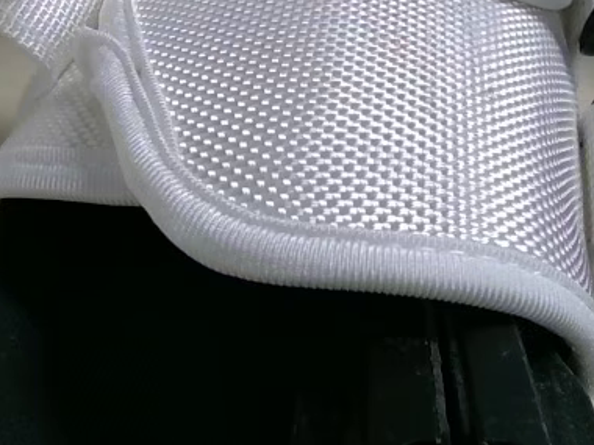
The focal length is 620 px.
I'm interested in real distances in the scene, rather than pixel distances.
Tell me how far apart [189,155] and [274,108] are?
11 millimetres

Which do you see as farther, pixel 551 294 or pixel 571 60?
pixel 571 60

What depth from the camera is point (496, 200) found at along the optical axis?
2.70 inches

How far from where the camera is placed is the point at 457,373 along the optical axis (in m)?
0.06

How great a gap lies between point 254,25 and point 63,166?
0.116ft

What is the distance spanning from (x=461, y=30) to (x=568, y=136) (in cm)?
2.2

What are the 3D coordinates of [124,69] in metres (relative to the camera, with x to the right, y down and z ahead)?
(-0.024, -0.021, 0.089)

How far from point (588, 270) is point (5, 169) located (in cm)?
8.7

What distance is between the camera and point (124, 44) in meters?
0.09

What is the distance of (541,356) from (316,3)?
0.05 meters

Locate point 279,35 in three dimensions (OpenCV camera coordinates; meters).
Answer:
(-0.002, -0.024, 0.079)

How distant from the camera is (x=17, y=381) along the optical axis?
0.10 m

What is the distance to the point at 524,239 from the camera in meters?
0.07

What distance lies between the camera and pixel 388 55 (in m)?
0.08

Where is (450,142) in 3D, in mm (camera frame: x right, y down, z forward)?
(18, -9, 72)

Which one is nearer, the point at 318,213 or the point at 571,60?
the point at 318,213

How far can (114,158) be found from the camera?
88 mm

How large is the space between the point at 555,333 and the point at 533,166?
0.02 meters

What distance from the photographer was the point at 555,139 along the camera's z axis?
81 mm

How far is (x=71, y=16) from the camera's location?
10.5 cm

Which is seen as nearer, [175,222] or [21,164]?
[175,222]
